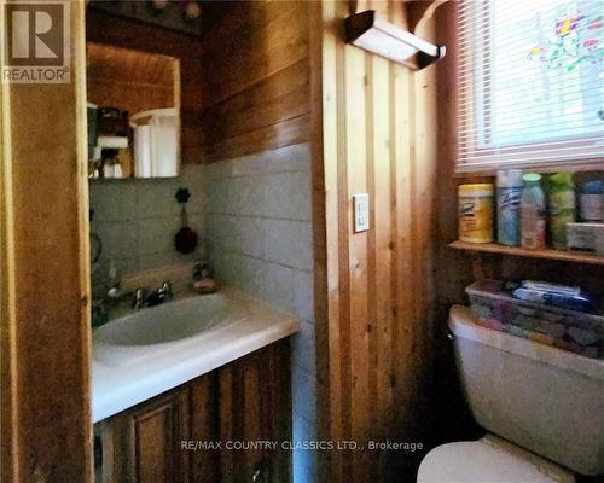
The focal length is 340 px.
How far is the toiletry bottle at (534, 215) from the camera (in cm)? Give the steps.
Edge pixels: (532, 172), (532, 249)
Physical size ≈ 23.2 cm
Size in pixels = 249 − 172 = 77 px
Distance from the camera = focal length × physical size / size in pixels = 340 × 23.2 / 77 = 102.4 cm
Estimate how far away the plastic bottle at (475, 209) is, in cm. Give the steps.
Edge pixels: (475, 183), (475, 243)
Physical size ≈ 20.2 cm
Size in pixels = 243 − 183 = 60 px
Distance from the camera = focal length × physical size / size in pixels = 340 × 20.2 / 60 = 114.5 cm
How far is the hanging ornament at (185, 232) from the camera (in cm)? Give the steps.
Edge pixels: (186, 187), (185, 255)
Physical size ≈ 29.3 cm
Size in pixels = √((186 − 185)² + (255 − 187)²) = 68 px
Distance from the camera = focal length × physical size / size in pixels = 340 × 29.3 / 68 = 146.5 cm
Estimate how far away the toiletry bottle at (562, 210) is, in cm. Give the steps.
Edge pixels: (562, 172), (562, 249)
Physical size ≈ 22.6 cm
Size in pixels = 249 − 172 = 77 px
Distance from the camera = focal length × physical size / size in pixels = 340 × 22.6 / 77 = 99.8 cm
